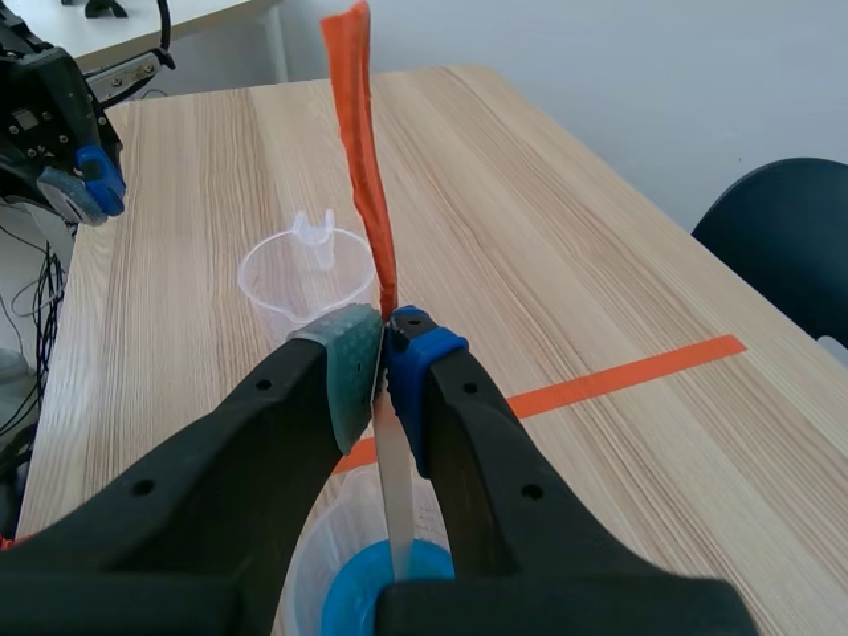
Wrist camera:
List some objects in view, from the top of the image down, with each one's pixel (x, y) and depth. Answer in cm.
black chair: [782, 227], 51.1 cm
clear plastic cup: [298, 274], 39.6 cm
orange tape: [535, 402], 38.2 cm

